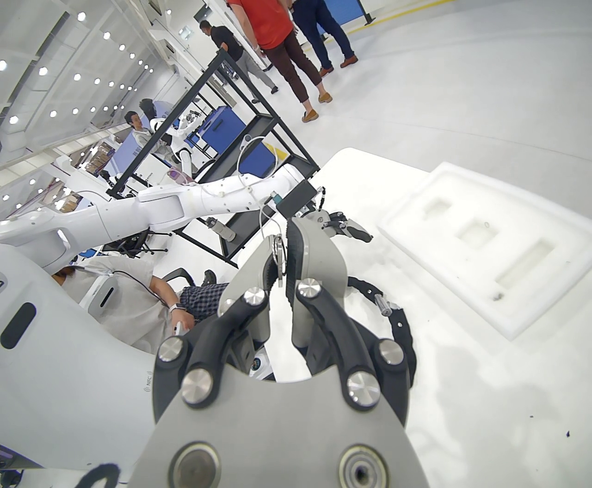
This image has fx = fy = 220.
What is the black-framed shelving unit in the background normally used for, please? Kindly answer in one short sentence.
It is normally used for storing or holding items on its shelves.
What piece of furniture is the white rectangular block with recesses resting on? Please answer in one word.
Table
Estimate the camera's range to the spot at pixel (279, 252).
4.5 inches
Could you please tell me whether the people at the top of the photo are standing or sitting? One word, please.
Standing
